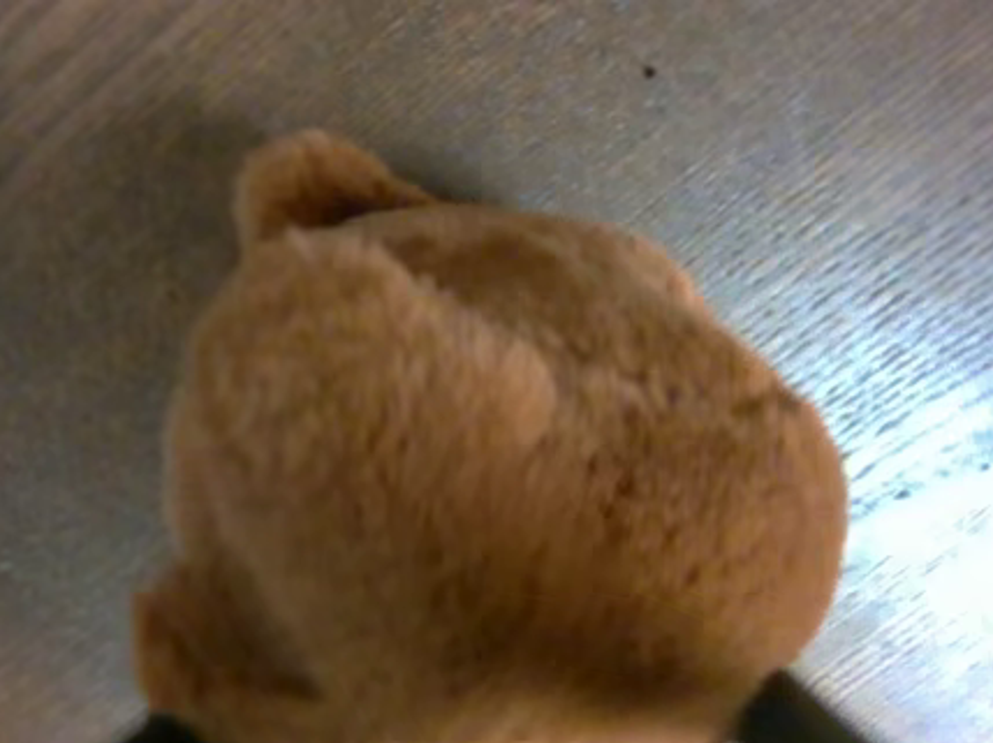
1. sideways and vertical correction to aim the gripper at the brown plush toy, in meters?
Go 0.001 meters to the right and 0.022 meters up.
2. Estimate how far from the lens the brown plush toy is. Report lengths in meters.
Roughly 0.075 meters from the viewpoint.
